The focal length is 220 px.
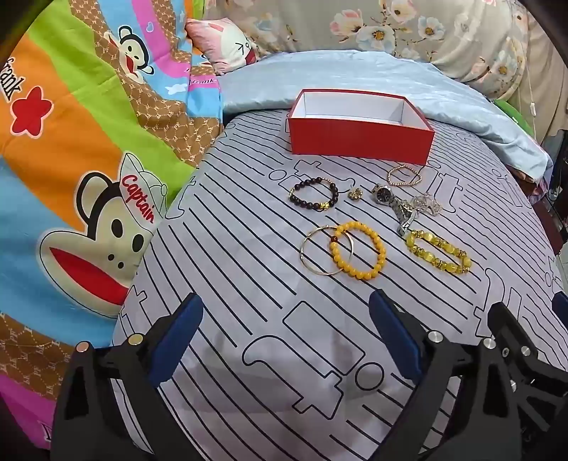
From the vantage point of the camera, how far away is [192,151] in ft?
1.474

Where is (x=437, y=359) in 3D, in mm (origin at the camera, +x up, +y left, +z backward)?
(-45, -53, -52)

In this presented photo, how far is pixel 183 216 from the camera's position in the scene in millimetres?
280

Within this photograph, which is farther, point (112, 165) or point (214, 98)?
point (214, 98)

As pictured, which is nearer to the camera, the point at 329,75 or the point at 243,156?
the point at 243,156

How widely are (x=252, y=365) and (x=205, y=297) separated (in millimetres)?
85

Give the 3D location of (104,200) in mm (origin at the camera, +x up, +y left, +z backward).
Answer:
(37, 223, -202)

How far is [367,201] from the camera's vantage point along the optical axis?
266 millimetres

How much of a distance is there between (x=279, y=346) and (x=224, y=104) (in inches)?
21.15

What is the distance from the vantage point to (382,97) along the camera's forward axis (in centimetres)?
37.1

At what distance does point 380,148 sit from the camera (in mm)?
296

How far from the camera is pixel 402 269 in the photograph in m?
0.200

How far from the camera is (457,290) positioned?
17.3cm

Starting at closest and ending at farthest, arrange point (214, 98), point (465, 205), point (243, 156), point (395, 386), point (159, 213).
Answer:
point (395, 386) → point (465, 205) → point (159, 213) → point (243, 156) → point (214, 98)

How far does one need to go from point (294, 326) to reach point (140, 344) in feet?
0.469

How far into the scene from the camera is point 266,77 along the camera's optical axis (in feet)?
1.977

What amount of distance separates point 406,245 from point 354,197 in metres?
0.090

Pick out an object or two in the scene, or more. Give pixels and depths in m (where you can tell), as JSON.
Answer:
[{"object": "thin gold bead bracelet", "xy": [405, 175]}, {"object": "wristwatch", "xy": [384, 193], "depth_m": 0.252}, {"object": "dark bead bracelet", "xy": [312, 195]}, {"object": "red box", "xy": [359, 138], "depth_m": 0.293}, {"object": "thin gold bangle", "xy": [321, 250]}, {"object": "small gold charm", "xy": [354, 194], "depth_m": 0.271}]
